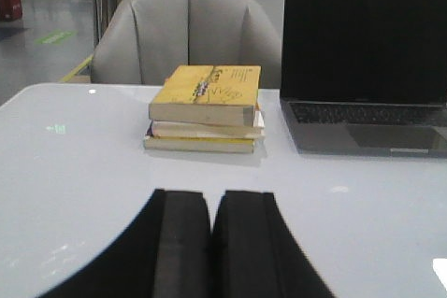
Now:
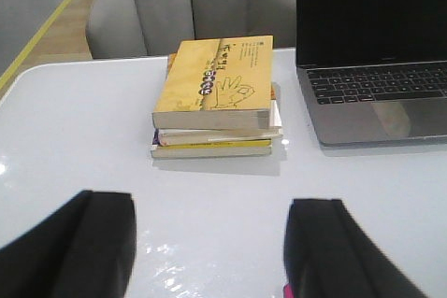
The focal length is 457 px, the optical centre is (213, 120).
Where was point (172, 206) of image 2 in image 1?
[159, 180]
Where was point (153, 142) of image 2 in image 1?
[146, 134]
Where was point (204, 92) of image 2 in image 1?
[197, 94]
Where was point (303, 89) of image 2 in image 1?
[285, 114]
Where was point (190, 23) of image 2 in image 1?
hidden
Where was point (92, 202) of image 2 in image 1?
on the gripper
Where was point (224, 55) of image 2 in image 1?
[217, 75]
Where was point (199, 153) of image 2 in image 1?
[187, 146]
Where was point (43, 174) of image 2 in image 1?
[40, 152]
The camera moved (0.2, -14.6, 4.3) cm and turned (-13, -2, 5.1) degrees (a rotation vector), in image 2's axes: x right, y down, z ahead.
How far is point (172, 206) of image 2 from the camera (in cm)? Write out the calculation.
In image 1: (159, 180)
Lens distortion: small
Corrected for the turn = (159, 180) rotated by (13, 2, -5.1) degrees = (176, 80)
Disparity in y = 80 - 206 = -126 px
Pixels from centre = 80 - 120 = -40 px
Depth = (focal length · move down - pixels from centre · move ahead) / disparity = (457 · (-14.6) - (-40) · 4.3) / (-126) = (-6672.2 - (-172)) / (-126) = -6500.2 / (-126) = 51.6 cm
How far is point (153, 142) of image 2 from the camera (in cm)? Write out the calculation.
In image 1: (146, 134)
Lens distortion: small
Corrected for the turn = (146, 134) rotated by (13, 2, -5.1) degrees = (158, 35)
Disparity in y = 35 - 142 = -107 px
Pixels from centre = 35 - 120 = -85 px
Depth = (focal length · move down - pixels from centre · move ahead) / disparity = (457 · (-14.6) - (-85) · 4.3) / (-107) = (-6672.2 - (-365.5)) / (-107) = -6306.7 / (-107) = 58.9 cm
